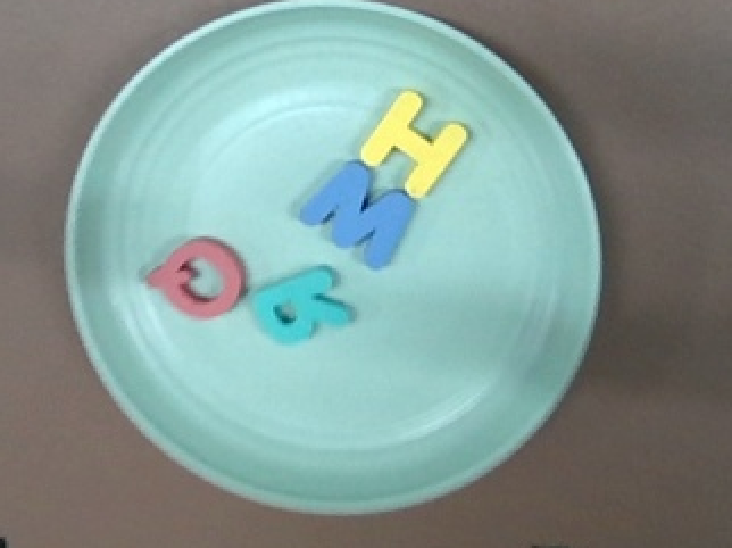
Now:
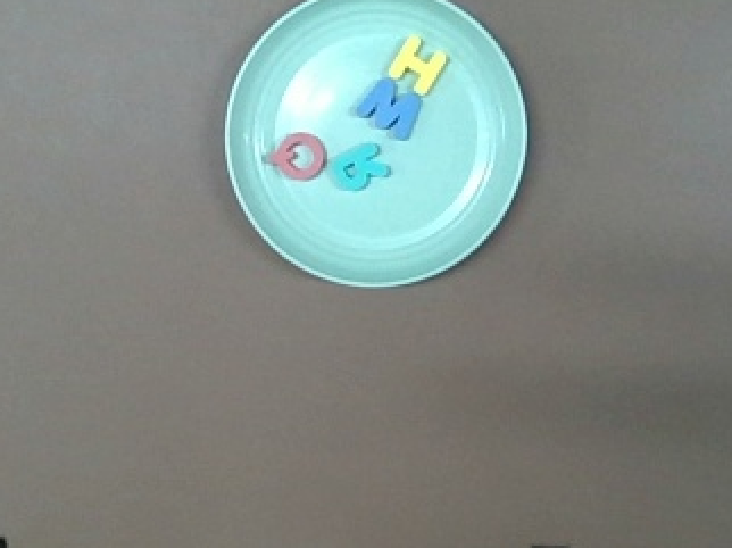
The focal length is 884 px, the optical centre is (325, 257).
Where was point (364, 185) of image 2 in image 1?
[310, 336]
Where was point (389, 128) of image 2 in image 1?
[357, 246]
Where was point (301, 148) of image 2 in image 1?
[203, 264]
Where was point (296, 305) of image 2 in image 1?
[192, 497]
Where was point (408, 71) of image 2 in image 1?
[395, 153]
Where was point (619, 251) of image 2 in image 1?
[729, 474]
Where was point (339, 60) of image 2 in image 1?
[278, 119]
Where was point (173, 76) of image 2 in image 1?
out of view
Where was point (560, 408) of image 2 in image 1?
out of view
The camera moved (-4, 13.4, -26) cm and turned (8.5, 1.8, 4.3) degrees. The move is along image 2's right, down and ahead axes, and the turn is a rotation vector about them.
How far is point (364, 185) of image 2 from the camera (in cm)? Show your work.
In image 1: (310, 336)
Lens distortion: small
With the camera's turn undone = (310, 336) rotated by (-8.5, -1.8, -4.3) degrees = (293, 473)
Disparity in y = 473 − 185 = 288 px
Pixels from centre = 473 − 257 = 216 px
Depth = (focal length × move down − pixels from centre × move ahead) / disparity = (884 × 13.4 − 216 × (-26)) / 288 = (11845.6 − (-5616)) / 288 = 17461.6 / 288 = 60.6 cm
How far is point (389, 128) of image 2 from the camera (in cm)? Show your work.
In image 1: (357, 246)
Lens distortion: small
With the camera's turn undone = (357, 246) rotated by (-8.5, -1.8, -4.3) degrees = (333, 376)
Disparity in y = 376 − 128 = 248 px
Pixels from centre = 376 − 257 = 119 px
Depth = (focal length × move down − pixels from centre × move ahead) / disparity = (884 × 13.4 − 119 × (-26)) / 248 = (11845.6 − (-3094)) / 248 = 14939.6 / 248 = 60.2 cm
